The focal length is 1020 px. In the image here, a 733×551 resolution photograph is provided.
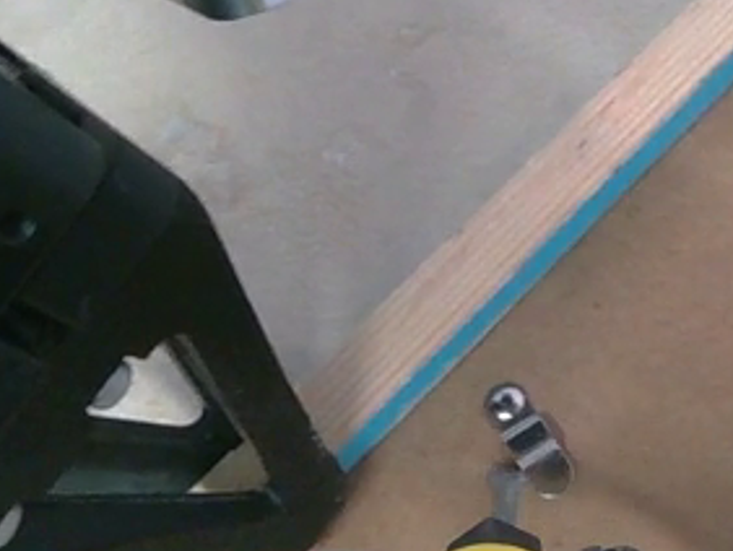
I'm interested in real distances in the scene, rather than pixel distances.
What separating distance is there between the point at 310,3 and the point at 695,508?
15.4 cm

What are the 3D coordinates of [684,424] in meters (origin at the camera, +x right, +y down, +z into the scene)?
(0.054, 0.026, 0.170)

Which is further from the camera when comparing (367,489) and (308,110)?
(308,110)

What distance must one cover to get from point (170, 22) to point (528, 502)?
160 mm

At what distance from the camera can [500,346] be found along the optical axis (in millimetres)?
188

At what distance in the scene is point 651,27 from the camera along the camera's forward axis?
0.217 metres

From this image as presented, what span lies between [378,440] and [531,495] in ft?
0.100

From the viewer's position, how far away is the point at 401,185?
0.221 m

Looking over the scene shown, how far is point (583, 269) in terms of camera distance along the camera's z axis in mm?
188

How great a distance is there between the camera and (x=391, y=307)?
19.6 centimetres

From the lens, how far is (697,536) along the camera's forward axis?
0.161m

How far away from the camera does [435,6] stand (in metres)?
0.240

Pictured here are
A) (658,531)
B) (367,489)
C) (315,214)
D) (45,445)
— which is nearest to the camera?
(45,445)

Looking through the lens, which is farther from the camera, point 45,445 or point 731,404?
point 731,404

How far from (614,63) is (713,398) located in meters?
0.082

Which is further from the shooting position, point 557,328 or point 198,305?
point 557,328

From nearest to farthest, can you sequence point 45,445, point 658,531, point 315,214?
point 45,445, point 658,531, point 315,214

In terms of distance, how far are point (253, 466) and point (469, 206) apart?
0.071 metres

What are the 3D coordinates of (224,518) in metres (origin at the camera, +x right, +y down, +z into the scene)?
(-0.022, 0.038, 0.162)

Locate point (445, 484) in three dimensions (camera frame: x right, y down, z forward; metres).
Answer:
(0.014, 0.037, 0.180)

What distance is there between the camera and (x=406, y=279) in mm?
198

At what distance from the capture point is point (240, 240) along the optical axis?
23.0 centimetres

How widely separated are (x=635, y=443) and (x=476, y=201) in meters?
0.065
